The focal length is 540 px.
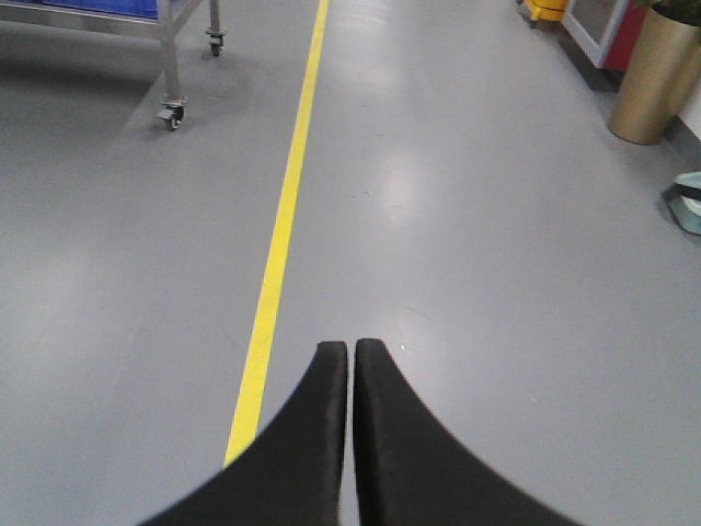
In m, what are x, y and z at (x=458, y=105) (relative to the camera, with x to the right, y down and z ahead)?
(0.512, -0.663, 2.561)

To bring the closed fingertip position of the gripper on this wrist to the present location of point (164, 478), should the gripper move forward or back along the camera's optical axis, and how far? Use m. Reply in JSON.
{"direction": "forward", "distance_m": 0.973}

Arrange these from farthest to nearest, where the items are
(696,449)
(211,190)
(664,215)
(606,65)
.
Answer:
(606,65)
(664,215)
(211,190)
(696,449)

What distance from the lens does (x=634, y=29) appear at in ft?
8.811

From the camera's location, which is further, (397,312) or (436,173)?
(436,173)

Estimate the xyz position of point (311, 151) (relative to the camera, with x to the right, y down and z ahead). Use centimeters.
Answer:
(-14.9, -36.5, 209.4)

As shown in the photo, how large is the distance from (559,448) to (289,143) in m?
1.426

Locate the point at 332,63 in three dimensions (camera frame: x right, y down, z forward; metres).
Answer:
(-0.089, -0.929, 2.750)

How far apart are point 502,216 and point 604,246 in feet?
1.153

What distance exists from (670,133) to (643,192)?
0.577m

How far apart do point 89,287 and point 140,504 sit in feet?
2.043

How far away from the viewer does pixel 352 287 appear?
1.563 m

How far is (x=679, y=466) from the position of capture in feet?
4.131

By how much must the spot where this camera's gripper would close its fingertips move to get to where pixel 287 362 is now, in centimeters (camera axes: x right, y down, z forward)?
(-15.5, 25.8, 121.7)

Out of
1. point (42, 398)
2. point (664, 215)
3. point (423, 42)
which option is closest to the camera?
point (42, 398)

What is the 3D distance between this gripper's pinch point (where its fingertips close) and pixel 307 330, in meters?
1.321

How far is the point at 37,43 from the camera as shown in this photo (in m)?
2.509

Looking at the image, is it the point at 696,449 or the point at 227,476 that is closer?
the point at 227,476

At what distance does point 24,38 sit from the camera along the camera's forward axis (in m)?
2.531

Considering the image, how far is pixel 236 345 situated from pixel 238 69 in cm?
164.1

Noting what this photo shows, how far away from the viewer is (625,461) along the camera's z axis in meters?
1.251

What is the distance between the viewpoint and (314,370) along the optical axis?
99 mm

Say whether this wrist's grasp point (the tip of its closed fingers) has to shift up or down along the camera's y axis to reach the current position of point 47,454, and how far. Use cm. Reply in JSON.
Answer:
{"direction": "down", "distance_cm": 39.2}

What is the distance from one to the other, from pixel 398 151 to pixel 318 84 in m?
0.626

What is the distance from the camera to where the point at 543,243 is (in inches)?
72.10

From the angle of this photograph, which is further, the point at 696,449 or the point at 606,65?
the point at 606,65

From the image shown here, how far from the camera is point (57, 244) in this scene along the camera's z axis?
60.86 inches
